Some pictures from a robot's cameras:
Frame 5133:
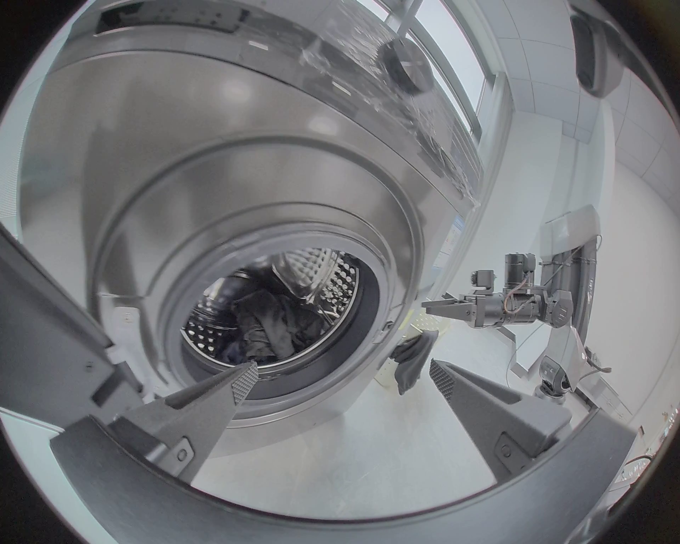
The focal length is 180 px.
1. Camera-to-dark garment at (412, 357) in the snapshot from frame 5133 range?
60.0 cm
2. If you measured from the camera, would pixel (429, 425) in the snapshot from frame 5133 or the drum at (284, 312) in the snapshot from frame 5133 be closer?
the drum at (284, 312) in the snapshot from frame 5133
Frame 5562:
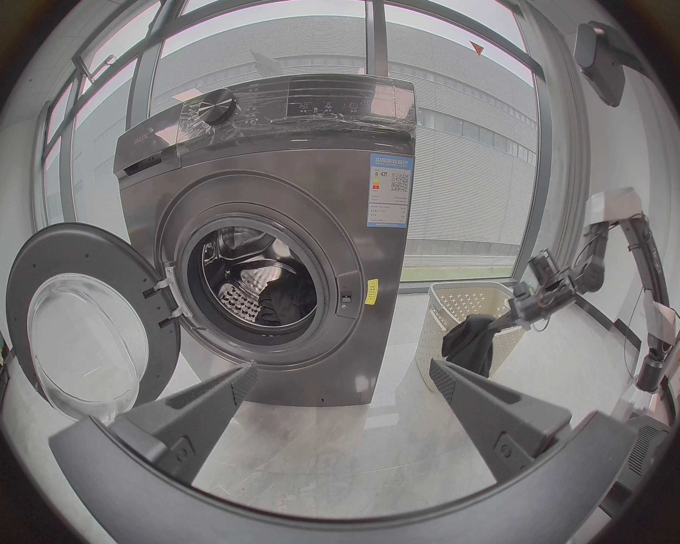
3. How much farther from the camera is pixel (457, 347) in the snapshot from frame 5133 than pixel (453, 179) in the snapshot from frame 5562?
26.4 cm
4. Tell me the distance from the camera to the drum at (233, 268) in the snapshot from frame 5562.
62.2 cm
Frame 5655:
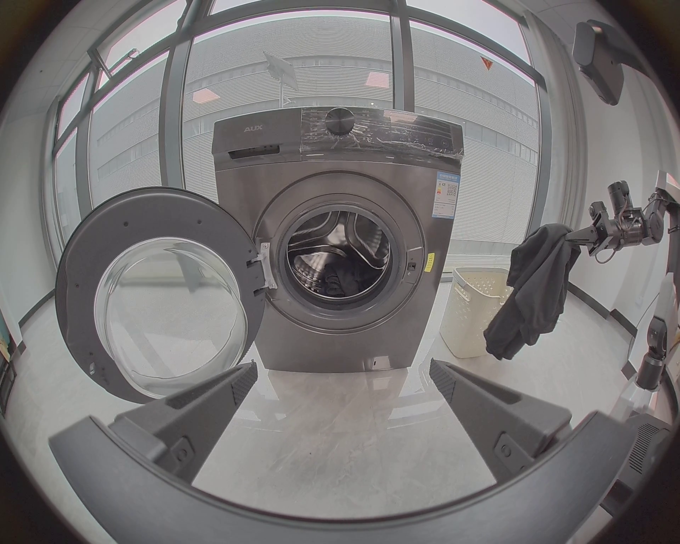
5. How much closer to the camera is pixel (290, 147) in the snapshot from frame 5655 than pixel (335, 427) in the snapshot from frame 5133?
18.2 cm
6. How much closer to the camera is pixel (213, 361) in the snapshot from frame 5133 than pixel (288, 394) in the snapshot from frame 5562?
24.2 cm
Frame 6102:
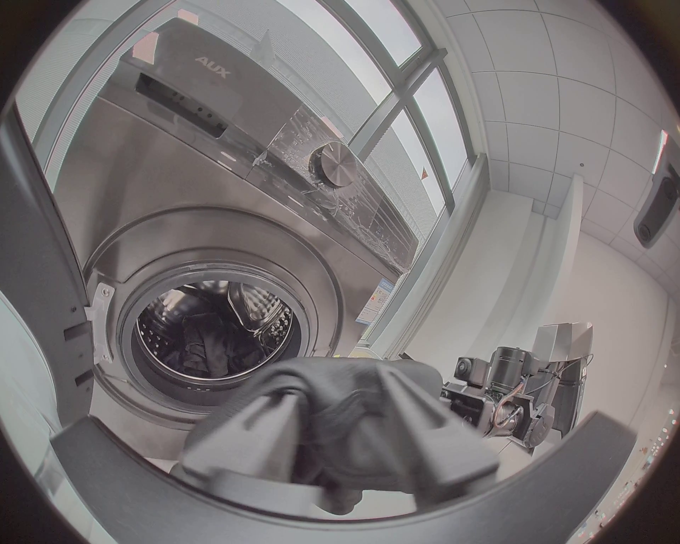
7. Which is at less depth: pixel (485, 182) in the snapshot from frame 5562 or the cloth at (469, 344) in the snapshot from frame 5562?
the cloth at (469, 344) in the snapshot from frame 5562
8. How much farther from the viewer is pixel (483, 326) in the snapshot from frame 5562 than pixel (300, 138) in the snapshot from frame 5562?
16.8 cm
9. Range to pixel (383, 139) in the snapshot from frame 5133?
13.9 cm
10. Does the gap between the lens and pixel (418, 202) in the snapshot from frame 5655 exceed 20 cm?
yes
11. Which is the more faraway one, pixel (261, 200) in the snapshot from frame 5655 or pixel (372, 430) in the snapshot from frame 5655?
pixel (372, 430) in the snapshot from frame 5655
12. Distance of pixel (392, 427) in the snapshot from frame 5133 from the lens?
55.8 cm
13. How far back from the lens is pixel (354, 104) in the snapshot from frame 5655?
82.8 cm
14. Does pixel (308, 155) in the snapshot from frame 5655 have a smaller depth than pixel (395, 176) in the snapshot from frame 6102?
yes
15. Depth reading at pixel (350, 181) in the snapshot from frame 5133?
15.6 cm
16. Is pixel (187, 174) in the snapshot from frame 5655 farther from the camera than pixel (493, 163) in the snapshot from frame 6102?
no
